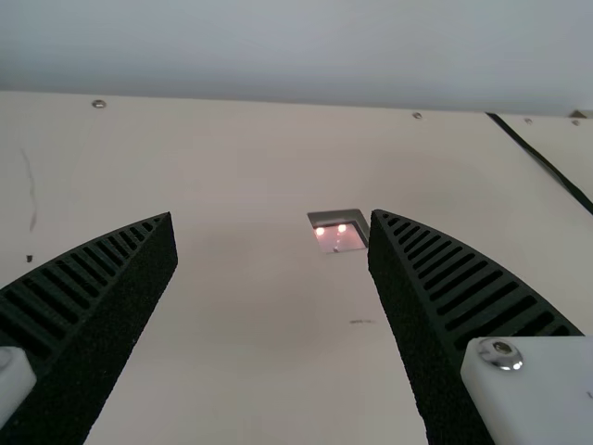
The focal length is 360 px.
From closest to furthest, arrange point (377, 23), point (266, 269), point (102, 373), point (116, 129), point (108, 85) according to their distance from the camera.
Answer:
point (102, 373) < point (266, 269) < point (116, 129) < point (108, 85) < point (377, 23)

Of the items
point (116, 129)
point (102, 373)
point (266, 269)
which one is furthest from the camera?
point (116, 129)

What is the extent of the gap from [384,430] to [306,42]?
0.454 m

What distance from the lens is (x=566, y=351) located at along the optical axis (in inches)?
2.62

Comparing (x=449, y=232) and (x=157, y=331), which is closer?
(x=157, y=331)

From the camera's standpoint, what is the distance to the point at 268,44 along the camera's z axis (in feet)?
1.553

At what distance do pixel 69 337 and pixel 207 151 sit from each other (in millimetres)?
334

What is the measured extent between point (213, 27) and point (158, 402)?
0.407m

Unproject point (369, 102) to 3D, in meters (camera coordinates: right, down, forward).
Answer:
(0.118, -0.186, 0.589)

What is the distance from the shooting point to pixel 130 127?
38.9cm

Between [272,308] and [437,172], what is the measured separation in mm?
305

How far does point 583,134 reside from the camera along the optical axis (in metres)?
0.674

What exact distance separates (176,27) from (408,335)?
1.477ft

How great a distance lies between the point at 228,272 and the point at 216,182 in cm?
10.7

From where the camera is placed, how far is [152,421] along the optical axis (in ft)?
0.712

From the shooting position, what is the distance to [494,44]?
577 millimetres

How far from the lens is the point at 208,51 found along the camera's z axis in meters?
0.456

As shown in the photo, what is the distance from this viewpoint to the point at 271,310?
0.286m

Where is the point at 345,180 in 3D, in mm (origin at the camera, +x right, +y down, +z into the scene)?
(56, -42, 416)

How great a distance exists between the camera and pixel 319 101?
559 millimetres

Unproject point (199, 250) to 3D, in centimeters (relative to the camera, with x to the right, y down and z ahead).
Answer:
(-8.2, 2.9, 30.6)

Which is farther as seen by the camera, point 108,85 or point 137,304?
point 108,85

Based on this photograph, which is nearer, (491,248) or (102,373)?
(102,373)
